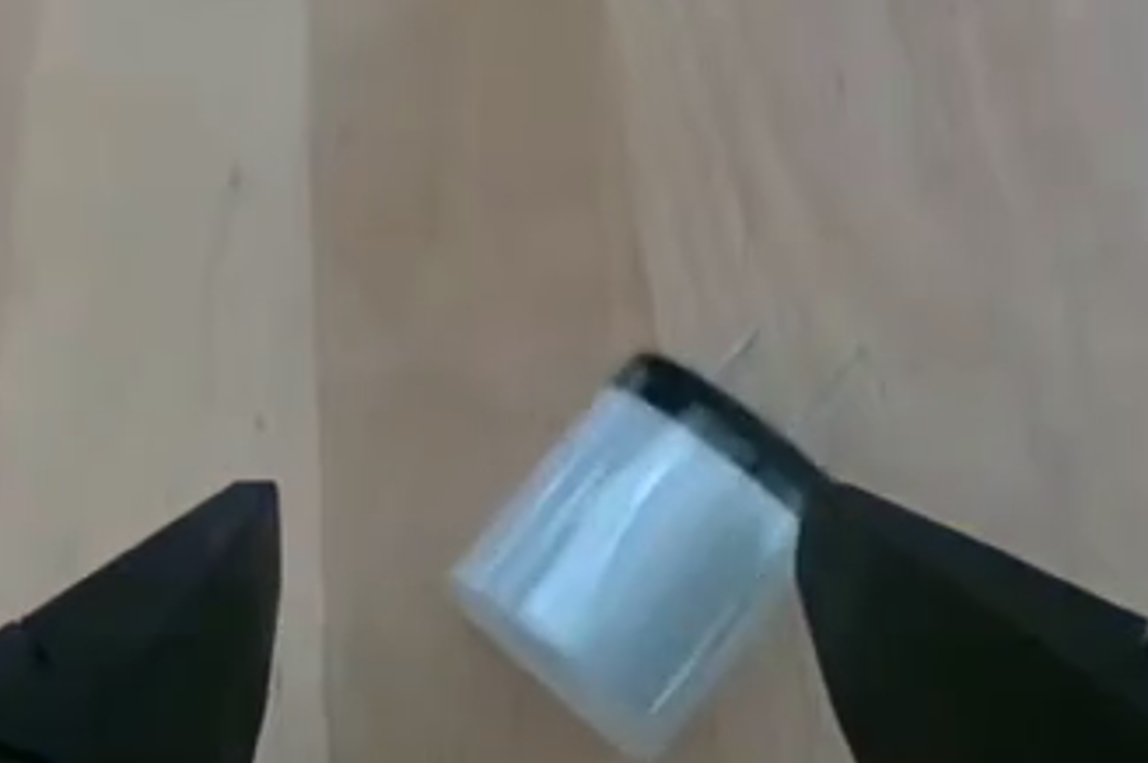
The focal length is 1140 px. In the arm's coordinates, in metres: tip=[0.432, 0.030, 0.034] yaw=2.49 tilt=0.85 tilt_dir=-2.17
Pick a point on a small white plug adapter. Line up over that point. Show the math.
Small white plug adapter: pixel (631, 568)
Spot straight below the gripper: (536, 555)
Error right in the picture ≈ 0.010 m
Error up in the picture ≈ -0.003 m
Picture right, in the arm's axes = (cos(yaw), sin(yaw)) = (cos(2.49), sin(2.49)) = (-0.795, 0.606)
Picture up, in the arm's axes = (-sin(yaw), cos(yaw)) = (-0.606, -0.795)
Move = error right × picture right + error up × picture up = 0.010 × (-0.795, 0.606) + (-0.003) × (-0.606, -0.795) = (-0.006, 0.008) m
Goal = tip + move = (0.432, 0.030) + (-0.006, 0.008) = (0.426, 0.038) m
Distance to move = √((-0.006)² + 0.008²) = 0.010 m
Lined up to begin with (within 0.02 m)? 0.010 < 0.02, so yes
